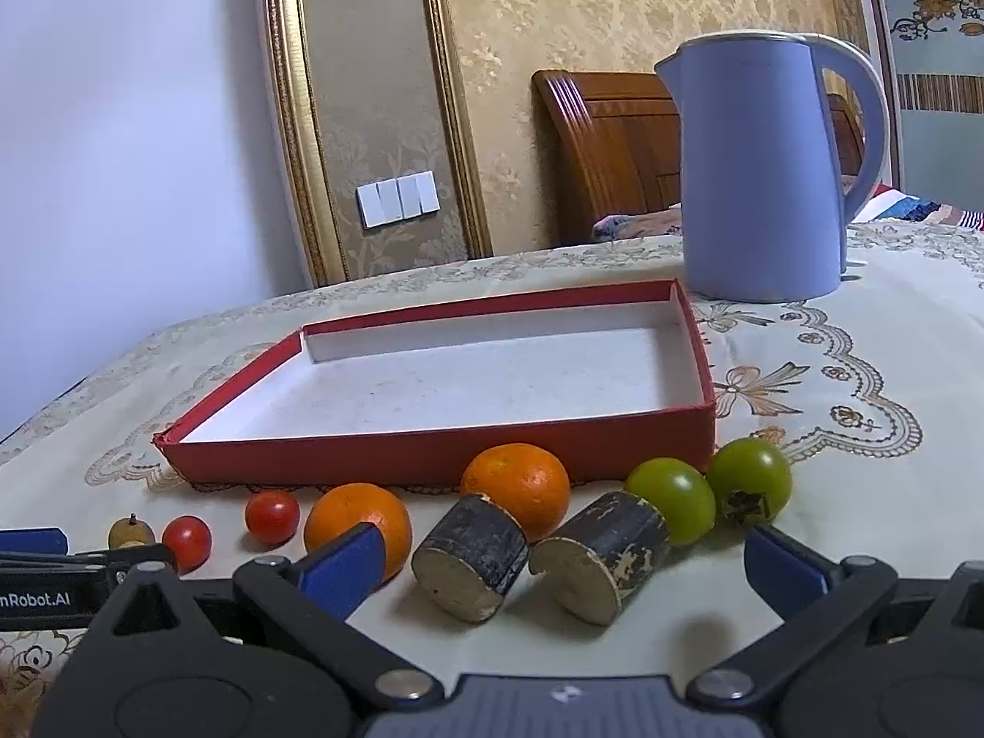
- With x growing to the right, is centre_x minus the red cherry tomato near (187,533)'s x greater than zero?
(A) no (B) yes
- (B)
- If a vertical line swept across the image from left to right, which would it hit last: the red cherry tomato near (187,533) or the dark stubby cylinder near (610,546)?
(A) the dark stubby cylinder (B) the red cherry tomato
- (A)
